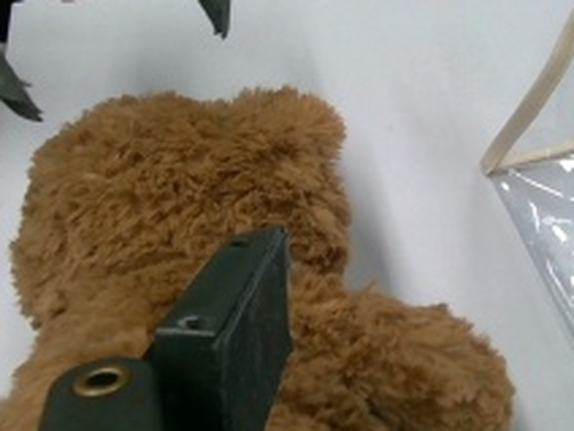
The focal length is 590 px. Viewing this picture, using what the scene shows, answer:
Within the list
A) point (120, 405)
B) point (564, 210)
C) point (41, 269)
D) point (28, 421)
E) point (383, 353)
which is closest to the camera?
point (120, 405)

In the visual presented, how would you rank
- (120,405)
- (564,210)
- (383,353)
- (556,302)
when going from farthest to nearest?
(564,210)
(556,302)
(383,353)
(120,405)

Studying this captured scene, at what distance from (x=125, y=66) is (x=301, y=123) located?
9.73 inches

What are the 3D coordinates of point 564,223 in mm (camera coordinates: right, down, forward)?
(159, 5, 317)

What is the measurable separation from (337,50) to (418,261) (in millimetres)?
194

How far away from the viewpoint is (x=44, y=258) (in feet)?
0.723

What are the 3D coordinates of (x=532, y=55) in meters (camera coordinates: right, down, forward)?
(0.179, -0.118, 0.410)

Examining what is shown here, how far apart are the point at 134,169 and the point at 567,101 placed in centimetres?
29.6

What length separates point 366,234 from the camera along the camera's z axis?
0.334 meters

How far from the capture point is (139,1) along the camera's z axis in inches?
19.80

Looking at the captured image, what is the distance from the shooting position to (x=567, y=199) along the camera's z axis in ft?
1.071

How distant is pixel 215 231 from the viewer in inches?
8.15

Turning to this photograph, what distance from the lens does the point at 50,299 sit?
0.727 feet

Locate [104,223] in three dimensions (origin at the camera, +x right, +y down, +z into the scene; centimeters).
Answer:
(-5.9, 0.3, 20.7)

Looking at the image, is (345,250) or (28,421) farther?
(345,250)

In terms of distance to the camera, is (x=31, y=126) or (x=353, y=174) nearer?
(x=353, y=174)

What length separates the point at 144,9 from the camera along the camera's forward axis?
495mm

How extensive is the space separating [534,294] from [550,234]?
41 millimetres

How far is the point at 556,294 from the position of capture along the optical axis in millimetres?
291

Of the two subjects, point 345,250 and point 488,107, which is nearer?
point 345,250

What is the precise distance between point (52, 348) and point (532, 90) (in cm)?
23.4

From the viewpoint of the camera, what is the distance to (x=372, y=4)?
1.540 feet

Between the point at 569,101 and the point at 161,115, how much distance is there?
279 millimetres
